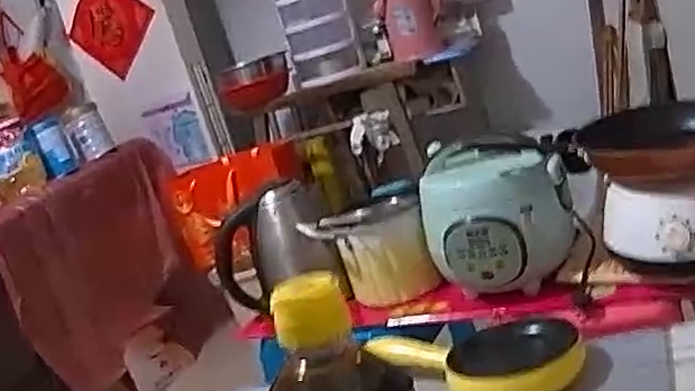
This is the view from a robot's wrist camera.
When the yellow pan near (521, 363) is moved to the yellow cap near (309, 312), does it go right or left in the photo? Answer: Left
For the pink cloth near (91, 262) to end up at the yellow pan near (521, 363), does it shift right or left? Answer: Right
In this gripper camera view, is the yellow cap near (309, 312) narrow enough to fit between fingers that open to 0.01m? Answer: Nope
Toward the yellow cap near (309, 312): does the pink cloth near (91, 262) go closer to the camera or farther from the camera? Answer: Closer
